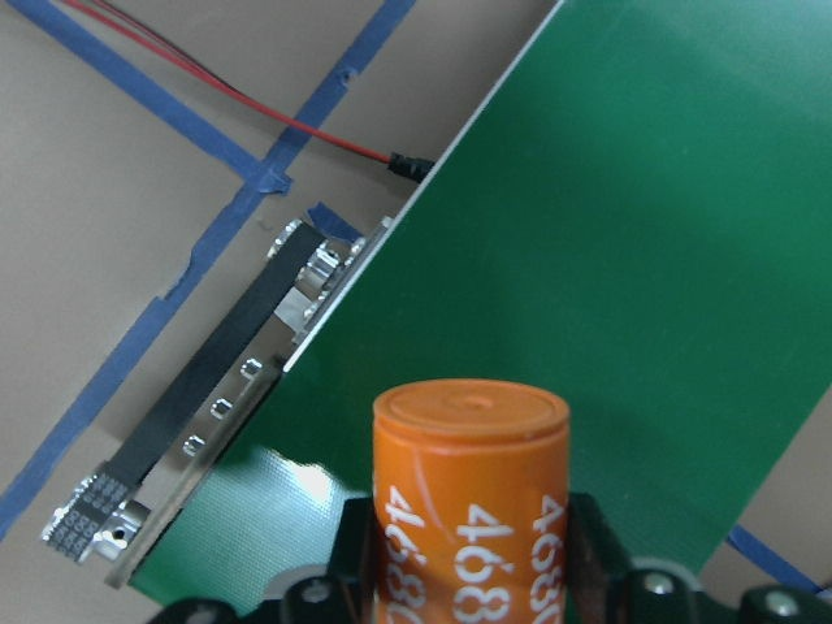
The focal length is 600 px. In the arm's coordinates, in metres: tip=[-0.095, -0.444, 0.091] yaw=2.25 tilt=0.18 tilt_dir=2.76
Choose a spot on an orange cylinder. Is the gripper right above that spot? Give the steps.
Orange cylinder: pixel (469, 451)
Where the gripper would land: (466, 530)
Offset right in the picture ≈ -0.006 m
Offset up in the picture ≈ 0.029 m
Picture right, in the arm's axes = (cos(yaw), sin(yaw)) = (cos(2.25), sin(2.25)) = (-0.628, 0.778)
Picture up, in the arm's axes = (-sin(yaw), cos(yaw)) = (-0.778, -0.628)
Move = offset right × picture right + offset up × picture up = -0.006 × (-0.628, 0.778) + 0.029 × (-0.778, -0.628) = (-0.019, -0.023) m
Goal = tip + move = (-0.095, -0.444) + (-0.019, -0.023) = (-0.114, -0.467) m
Distance to move = √((-0.019)² + (-0.023)²) = 0.030 m
Lined up (within 0.02 m)? 0.030 ≥ 0.02, so no
